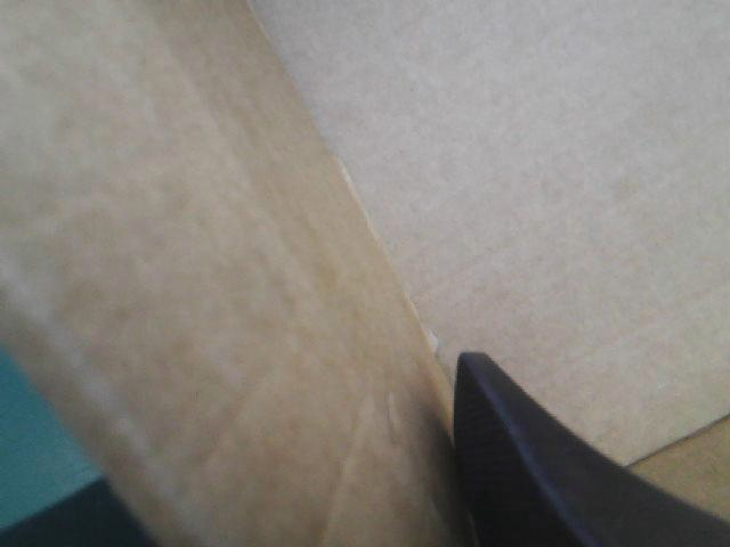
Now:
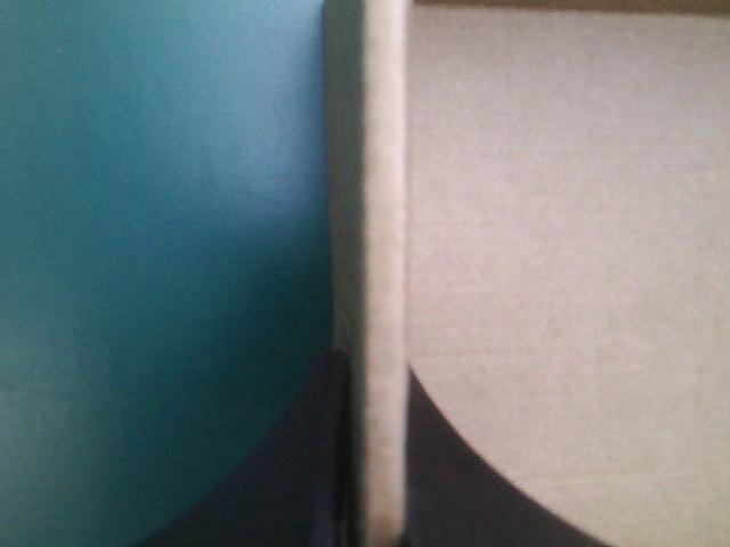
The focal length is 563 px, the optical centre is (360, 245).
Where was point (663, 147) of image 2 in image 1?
out of view
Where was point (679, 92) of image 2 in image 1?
out of view
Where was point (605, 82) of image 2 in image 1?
out of view
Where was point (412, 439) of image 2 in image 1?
on the gripper
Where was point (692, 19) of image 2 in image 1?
out of view
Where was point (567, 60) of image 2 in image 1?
out of view
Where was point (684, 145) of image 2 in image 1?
out of view
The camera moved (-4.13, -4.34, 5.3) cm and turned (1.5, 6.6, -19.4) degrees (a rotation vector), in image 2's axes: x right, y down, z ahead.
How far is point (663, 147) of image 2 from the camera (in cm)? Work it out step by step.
Same point in image 1: out of view, so can't triangulate
Depth by eye ≈ 15.5 cm
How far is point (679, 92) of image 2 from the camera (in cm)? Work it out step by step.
Same point in image 1: out of view, so can't triangulate
Depth by eye ≈ 15.4 cm
